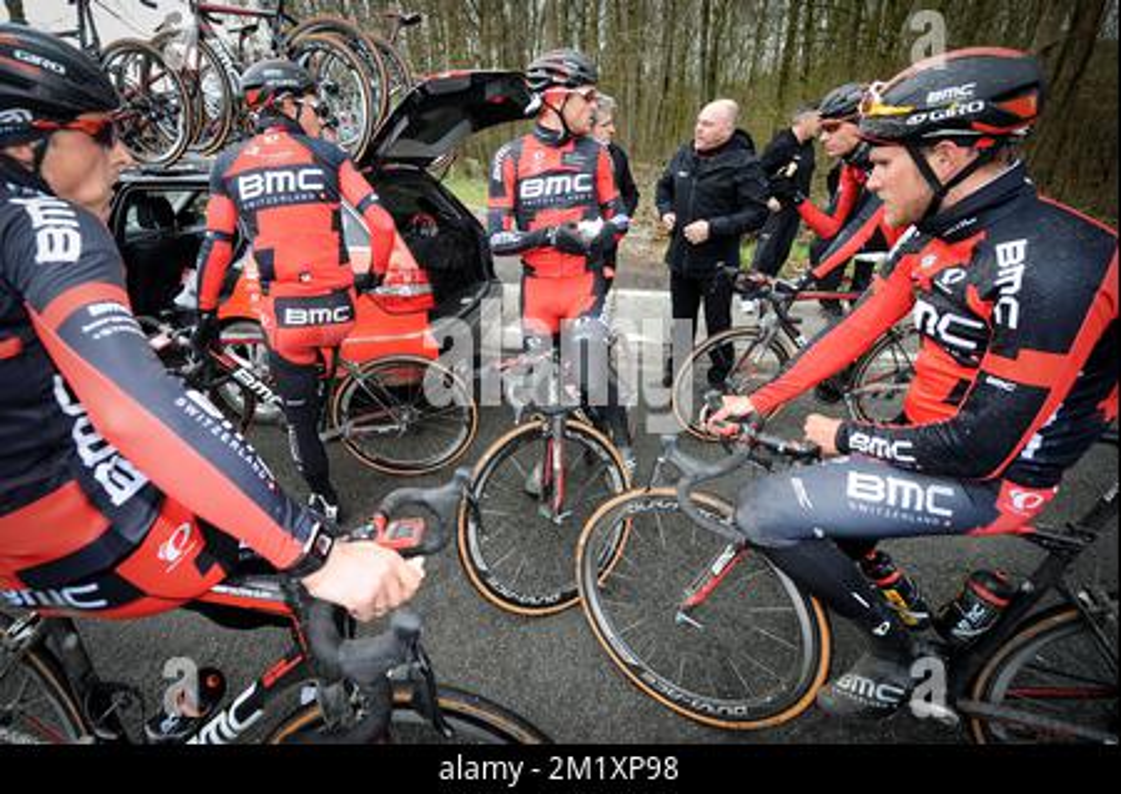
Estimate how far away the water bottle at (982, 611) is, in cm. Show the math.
Endpoints: (1001, 572), (952, 642)
Actual size ≈ 31.8 cm
Apparent size = √((1001 − 952)² + (642 − 572)²) = 85 px
Focal length ≈ 550 px
Distance from the camera = focal length × actual size / apparent size = 550 × 31.8 / 85 = 205.8 cm
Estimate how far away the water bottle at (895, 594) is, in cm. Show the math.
Endpoints: (868, 552), (926, 627)
Actual size ≈ 39.0 cm
Apparent size = √((926 − 868)² + (627 − 552)²) = 95 px
Distance from the camera = focal length × actual size / apparent size = 550 × 39.0 / 95 = 225.8 cm
